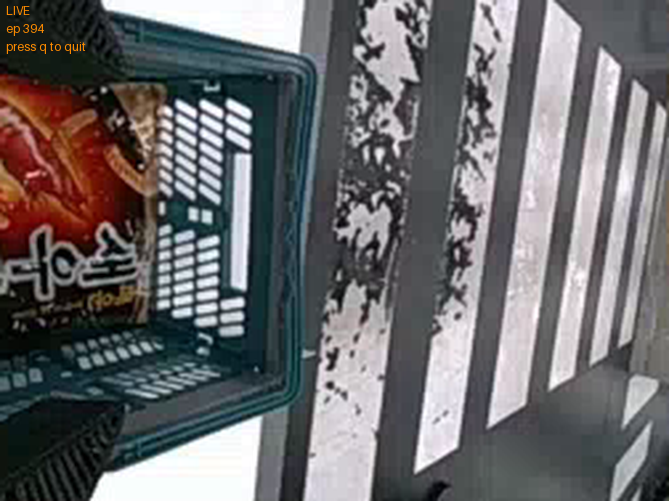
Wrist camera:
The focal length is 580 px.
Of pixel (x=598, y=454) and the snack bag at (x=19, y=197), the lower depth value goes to the snack bag at (x=19, y=197).
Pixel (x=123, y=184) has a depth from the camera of 0.38 m.
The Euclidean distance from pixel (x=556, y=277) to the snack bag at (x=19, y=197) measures 3.56 m.
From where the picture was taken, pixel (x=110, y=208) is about 0.38 m away.
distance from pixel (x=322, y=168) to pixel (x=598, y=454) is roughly 4.78 m
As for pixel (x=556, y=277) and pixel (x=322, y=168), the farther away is pixel (x=556, y=277).
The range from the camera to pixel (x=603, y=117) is 3.81 m.
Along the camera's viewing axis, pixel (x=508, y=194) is 2.79 m out.
